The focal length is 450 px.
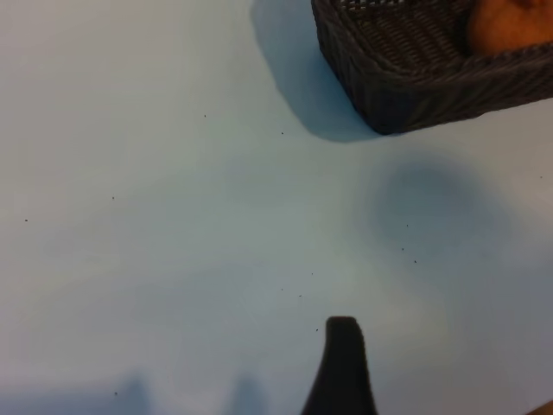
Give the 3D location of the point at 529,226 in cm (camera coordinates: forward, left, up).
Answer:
(22.8, -12.5, -1.5)

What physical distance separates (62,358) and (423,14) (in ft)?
1.01

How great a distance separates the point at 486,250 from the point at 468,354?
0.05 metres

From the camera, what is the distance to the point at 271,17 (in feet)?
1.02

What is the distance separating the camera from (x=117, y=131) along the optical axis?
0.25 m

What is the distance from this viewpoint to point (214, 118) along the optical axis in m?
0.26

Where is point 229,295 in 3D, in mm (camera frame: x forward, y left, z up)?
(206, 24, -45)

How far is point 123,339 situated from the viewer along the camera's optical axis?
194 mm

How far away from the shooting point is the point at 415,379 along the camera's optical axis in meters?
0.19

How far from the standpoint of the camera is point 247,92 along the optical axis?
0.899 feet

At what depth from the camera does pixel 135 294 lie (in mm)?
205

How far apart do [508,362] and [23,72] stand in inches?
12.05

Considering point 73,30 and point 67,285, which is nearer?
point 67,285

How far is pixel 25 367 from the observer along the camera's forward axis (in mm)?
187

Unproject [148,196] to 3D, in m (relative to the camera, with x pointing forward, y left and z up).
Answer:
(0.232, 0.069, 0.000)

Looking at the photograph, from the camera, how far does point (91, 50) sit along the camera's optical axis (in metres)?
0.29

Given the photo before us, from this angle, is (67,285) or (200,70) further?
(200,70)

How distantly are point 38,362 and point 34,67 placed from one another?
0.18 m

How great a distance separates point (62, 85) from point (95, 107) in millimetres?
29

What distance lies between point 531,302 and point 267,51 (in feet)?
0.68
